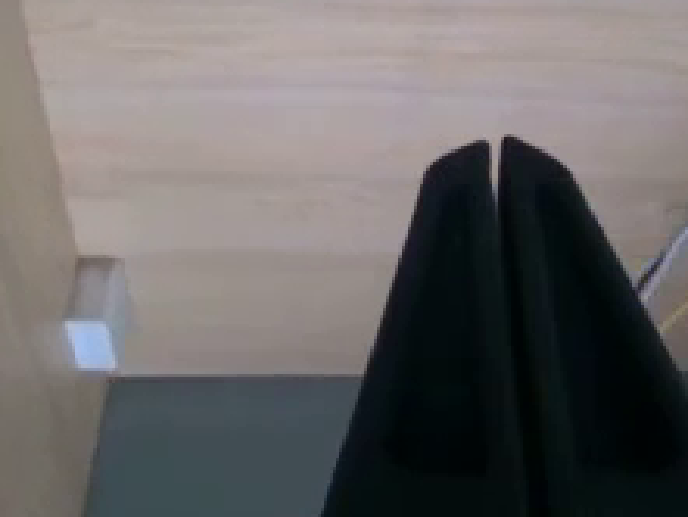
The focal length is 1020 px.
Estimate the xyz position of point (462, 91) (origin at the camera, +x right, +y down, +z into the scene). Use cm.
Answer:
(10.2, -14.2, 89.6)

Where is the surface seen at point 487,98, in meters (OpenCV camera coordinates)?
(0.124, -0.137, 0.902)

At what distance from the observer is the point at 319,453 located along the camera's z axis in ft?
3.714

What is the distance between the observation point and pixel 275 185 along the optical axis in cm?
97.0

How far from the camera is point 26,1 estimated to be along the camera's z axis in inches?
32.27

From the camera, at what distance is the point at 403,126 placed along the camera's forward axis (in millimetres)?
922

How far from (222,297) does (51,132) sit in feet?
0.838

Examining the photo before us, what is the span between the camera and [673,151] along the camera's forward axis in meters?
0.946

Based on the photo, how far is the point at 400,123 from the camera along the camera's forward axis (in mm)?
919

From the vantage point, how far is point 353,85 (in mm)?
888

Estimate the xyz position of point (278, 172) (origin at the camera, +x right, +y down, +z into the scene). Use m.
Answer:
(-0.059, -0.076, 0.960)

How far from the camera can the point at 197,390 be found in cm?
116.6

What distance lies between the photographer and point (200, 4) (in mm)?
826

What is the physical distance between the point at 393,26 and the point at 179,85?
0.612 ft
